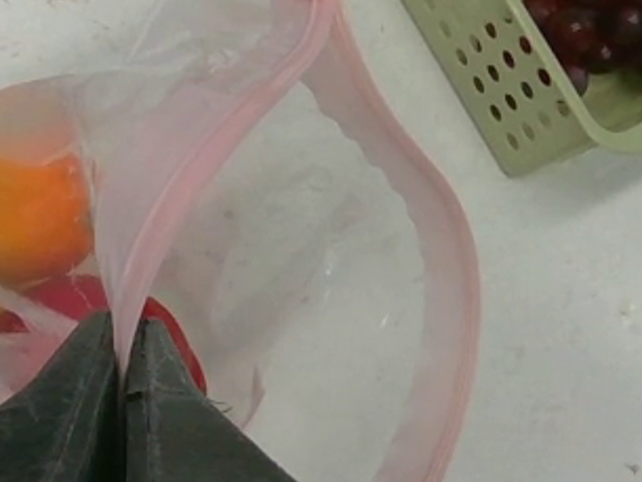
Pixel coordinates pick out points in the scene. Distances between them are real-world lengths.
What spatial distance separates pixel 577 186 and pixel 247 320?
0.567 ft

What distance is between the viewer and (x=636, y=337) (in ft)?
1.47

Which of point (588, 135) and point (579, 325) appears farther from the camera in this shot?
point (579, 325)

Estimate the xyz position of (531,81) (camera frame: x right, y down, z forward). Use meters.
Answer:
(0.083, -0.065, 0.389)

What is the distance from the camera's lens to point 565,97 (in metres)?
0.37

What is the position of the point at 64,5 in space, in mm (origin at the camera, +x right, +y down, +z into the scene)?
(-119, -109, 407)

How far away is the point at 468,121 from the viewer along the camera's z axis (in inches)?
17.68

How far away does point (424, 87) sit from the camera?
447mm

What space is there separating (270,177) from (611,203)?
0.17m

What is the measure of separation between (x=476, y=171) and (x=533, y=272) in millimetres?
53

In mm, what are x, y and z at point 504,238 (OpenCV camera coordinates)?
(82, -1, 442)

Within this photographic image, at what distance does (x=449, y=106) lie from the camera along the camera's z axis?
448mm

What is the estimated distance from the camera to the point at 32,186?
27.3 cm

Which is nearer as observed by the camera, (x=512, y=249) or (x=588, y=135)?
(x=588, y=135)

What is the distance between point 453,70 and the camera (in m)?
0.44

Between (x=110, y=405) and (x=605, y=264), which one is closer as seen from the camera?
(x=110, y=405)

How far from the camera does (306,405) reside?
0.40 m

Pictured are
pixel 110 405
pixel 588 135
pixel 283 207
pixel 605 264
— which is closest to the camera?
pixel 110 405

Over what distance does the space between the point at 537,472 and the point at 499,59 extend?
18.0 cm

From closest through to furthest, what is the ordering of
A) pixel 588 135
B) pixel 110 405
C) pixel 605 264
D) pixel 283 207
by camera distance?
pixel 110 405 → pixel 588 135 → pixel 283 207 → pixel 605 264

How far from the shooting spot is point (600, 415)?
43.6 centimetres

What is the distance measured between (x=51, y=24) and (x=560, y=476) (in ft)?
1.00

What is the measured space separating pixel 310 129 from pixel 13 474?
0.36 m
